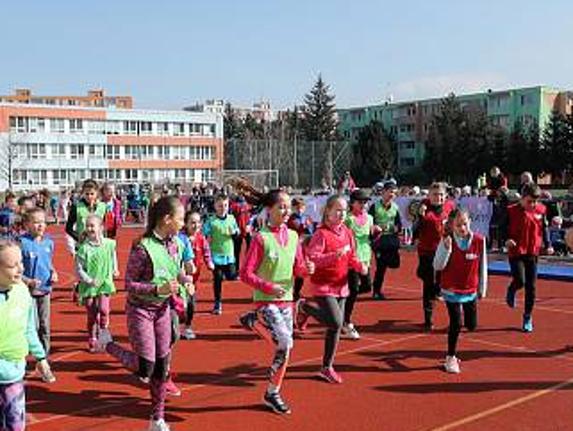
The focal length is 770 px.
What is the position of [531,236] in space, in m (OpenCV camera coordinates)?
(3.35, 0.32, 10.77)

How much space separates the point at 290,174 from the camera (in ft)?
216

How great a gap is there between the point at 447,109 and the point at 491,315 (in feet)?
223

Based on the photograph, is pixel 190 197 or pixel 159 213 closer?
pixel 159 213

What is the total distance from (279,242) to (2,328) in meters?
3.09

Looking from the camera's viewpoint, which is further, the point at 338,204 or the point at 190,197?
the point at 190,197

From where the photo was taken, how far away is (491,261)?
1926 cm

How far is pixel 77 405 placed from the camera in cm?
734

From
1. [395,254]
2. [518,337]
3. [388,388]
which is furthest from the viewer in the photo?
[395,254]

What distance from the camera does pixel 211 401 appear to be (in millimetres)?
7489

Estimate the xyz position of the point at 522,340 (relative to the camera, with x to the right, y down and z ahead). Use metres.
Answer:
(3.09, 1.67, 10.20)

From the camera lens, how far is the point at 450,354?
339 inches

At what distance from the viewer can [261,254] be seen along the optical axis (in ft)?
23.8

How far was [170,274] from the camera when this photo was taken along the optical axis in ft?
21.3

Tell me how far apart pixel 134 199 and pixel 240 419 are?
32.9 metres

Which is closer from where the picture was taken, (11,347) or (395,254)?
(11,347)

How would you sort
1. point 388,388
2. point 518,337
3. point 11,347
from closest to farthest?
point 11,347 → point 388,388 → point 518,337

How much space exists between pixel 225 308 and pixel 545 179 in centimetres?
6094

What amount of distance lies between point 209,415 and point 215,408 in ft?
0.78

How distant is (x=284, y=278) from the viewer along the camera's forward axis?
725cm

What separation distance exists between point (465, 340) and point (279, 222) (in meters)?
4.08

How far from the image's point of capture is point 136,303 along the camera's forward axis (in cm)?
641

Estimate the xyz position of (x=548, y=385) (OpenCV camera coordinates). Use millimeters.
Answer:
(2694, 1762, 7954)
